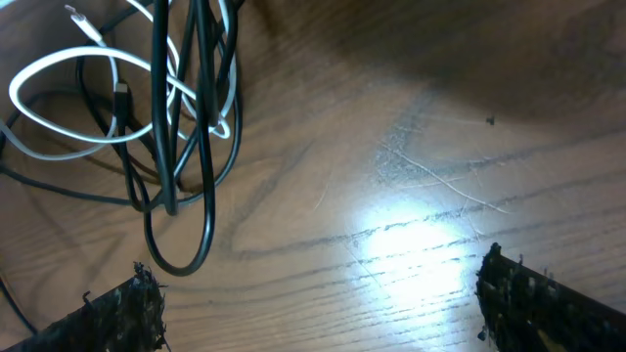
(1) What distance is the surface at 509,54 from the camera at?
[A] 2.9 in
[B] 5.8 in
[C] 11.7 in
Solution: B
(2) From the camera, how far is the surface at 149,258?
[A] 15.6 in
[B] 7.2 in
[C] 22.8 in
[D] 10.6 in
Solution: D
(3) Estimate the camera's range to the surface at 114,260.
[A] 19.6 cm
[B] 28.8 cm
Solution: B
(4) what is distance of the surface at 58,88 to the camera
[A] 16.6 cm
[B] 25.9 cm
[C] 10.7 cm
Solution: B
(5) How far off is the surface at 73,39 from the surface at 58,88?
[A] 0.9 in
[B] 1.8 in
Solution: B
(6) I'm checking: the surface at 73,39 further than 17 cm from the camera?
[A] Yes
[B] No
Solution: A
